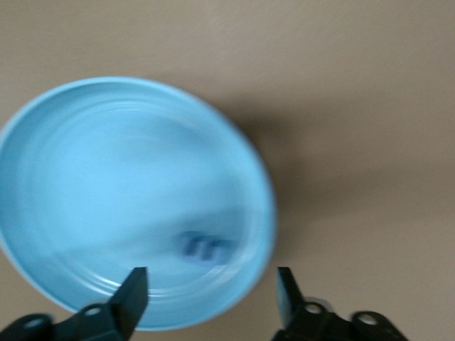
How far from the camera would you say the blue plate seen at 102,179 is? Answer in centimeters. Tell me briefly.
I'd say 20.1 cm.
